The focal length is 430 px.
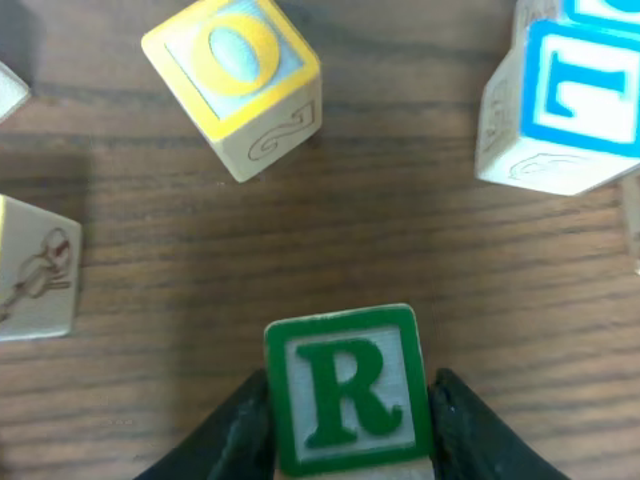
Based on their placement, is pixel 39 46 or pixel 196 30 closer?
pixel 196 30

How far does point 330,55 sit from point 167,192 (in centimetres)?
6.0

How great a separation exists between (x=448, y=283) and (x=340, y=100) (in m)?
0.060

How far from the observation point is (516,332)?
0.112 meters

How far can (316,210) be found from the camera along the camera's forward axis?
11.9 cm

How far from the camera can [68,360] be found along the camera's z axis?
114 mm

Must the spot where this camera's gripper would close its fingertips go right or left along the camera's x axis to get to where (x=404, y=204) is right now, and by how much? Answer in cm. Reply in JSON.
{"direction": "right", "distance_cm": 1.8}

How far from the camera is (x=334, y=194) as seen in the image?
0.120 m

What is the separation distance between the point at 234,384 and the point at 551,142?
9.5cm

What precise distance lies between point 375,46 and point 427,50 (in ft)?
0.051

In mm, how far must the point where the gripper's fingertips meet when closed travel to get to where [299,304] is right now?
28

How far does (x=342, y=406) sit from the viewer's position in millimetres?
78

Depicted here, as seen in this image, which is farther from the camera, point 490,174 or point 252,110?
point 490,174

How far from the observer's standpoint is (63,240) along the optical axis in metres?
0.110

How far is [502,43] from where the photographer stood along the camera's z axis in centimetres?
12.7

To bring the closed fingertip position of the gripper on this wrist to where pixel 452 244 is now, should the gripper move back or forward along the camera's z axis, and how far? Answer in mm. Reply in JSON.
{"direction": "forward", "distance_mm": 21}

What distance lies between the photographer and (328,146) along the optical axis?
0.122 metres

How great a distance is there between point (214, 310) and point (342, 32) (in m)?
0.087

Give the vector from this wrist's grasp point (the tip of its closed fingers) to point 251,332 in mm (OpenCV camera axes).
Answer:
(-23, -10, 19)

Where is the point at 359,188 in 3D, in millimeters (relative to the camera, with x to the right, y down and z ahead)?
(11, -14, 120)

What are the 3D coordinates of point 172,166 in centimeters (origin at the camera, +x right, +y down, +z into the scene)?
(-4.0, -2.0, 12.2)

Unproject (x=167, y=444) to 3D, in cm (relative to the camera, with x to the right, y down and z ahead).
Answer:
(-3.8, 5.1, 11.0)

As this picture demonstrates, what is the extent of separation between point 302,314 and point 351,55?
76 mm

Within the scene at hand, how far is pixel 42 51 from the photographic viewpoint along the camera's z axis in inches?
5.00

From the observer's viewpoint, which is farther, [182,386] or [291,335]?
[182,386]
